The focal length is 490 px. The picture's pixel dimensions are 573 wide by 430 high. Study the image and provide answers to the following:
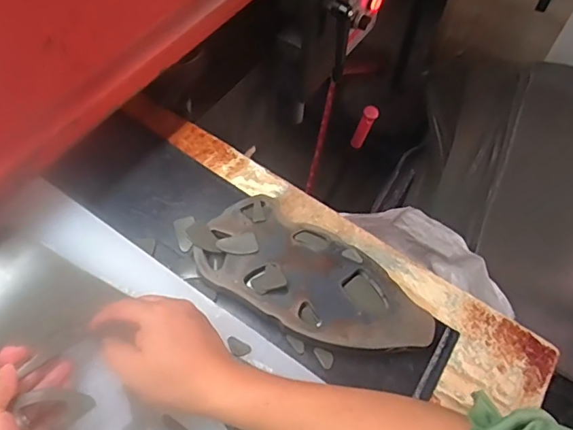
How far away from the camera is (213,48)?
708 mm

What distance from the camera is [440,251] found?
105.8 cm

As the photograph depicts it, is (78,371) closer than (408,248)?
Yes

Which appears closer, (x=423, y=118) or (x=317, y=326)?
(x=317, y=326)

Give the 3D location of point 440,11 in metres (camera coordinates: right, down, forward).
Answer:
(0.616, -0.810, 1.967)

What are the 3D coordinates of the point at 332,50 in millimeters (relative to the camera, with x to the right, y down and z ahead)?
(65, -234, 700)

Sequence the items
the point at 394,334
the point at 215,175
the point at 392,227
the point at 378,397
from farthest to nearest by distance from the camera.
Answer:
the point at 392,227 > the point at 215,175 > the point at 394,334 > the point at 378,397

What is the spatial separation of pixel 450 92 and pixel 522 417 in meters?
1.51

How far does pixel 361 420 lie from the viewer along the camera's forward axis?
332 millimetres

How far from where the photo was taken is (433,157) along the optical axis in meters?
1.47

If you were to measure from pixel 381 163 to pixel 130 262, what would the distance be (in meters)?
1.25

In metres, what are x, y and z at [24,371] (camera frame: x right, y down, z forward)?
(-0.201, 0.120, 0.379)

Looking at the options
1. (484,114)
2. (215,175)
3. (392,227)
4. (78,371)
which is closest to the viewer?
(78,371)

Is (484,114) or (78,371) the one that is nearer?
(78,371)

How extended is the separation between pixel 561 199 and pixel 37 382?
1.52m

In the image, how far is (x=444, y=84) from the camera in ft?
5.74

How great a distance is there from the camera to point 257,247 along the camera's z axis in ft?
1.66

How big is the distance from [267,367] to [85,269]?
19.4 centimetres

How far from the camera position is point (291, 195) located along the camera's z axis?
58.4cm

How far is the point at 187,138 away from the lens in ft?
2.03

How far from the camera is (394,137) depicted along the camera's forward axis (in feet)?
5.24

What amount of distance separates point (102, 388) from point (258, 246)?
0.19m

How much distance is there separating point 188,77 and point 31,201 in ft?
0.98
